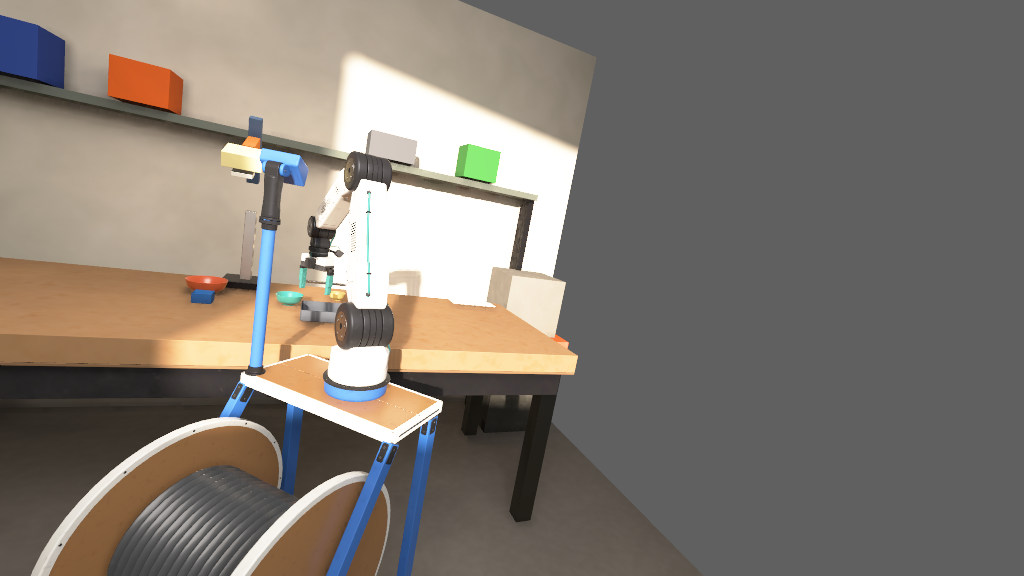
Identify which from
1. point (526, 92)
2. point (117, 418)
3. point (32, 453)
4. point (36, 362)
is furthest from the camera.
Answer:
point (526, 92)

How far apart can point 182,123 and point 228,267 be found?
2.547 ft

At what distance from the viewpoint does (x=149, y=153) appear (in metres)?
2.205

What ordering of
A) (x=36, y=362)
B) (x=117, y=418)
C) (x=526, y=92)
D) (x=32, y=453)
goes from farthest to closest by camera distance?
(x=526, y=92) → (x=117, y=418) → (x=32, y=453) → (x=36, y=362)

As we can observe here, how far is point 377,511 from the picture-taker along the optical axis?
1.123m

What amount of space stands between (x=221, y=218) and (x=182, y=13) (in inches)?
40.06

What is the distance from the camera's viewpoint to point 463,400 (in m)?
3.211

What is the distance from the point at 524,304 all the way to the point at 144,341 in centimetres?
191.4

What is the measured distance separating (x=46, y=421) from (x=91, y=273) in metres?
0.965

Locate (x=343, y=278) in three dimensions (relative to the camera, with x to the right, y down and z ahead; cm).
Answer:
(-107.1, -6.0, 271.8)

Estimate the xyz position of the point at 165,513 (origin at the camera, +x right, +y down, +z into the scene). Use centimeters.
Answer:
(-76.9, 50.0, 94.9)

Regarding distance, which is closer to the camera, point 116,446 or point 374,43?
point 116,446

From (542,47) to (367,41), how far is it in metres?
1.153

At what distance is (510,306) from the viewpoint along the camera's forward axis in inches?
107.77

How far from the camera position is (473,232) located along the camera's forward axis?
300.3 cm

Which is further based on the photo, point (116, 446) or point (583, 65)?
point (583, 65)

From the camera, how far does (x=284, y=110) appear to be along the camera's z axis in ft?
7.878

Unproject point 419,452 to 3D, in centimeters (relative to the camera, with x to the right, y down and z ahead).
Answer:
(-26.3, 46.8, 121.7)

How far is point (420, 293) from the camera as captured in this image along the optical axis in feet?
9.653

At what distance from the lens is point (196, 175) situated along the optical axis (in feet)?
7.556

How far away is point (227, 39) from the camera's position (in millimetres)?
2234

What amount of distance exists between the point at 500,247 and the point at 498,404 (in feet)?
3.616

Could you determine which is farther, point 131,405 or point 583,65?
point 583,65
